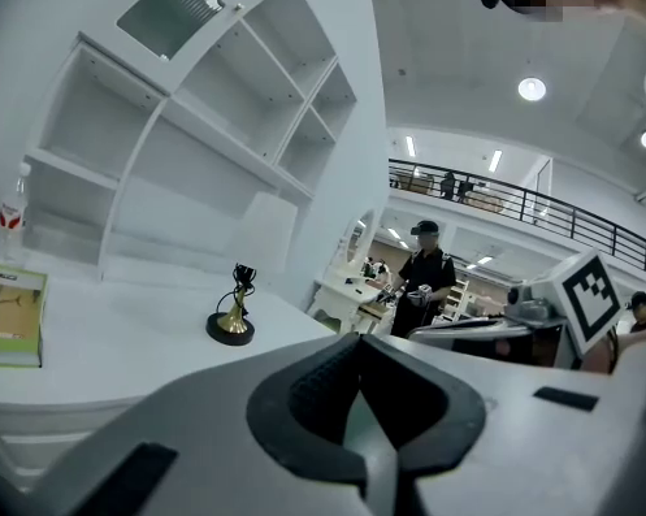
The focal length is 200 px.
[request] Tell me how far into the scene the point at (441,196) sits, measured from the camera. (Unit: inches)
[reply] 165.3 in from the camera.
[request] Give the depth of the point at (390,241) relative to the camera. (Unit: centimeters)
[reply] Depth: 573.8 cm.
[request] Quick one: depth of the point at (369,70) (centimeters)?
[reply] Roughly 118.8 cm from the viewpoint.
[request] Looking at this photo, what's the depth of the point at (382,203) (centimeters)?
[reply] 252.6 cm.
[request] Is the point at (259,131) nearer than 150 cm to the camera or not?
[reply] yes
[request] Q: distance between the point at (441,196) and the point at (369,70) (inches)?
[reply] I'd say 157.1 in.
